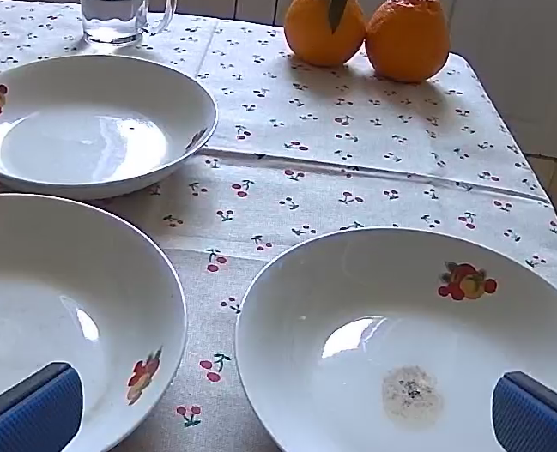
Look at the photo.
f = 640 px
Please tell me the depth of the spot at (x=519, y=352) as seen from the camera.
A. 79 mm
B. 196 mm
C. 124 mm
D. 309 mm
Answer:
D
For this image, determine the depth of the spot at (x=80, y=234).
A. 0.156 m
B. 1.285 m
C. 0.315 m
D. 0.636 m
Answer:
C
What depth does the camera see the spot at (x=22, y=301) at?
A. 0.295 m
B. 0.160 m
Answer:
A
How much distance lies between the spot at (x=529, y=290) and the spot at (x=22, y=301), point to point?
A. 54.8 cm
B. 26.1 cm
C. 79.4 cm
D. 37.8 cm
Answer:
B
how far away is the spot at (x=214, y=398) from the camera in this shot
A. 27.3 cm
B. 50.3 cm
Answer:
A
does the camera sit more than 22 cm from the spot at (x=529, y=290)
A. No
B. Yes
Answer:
B
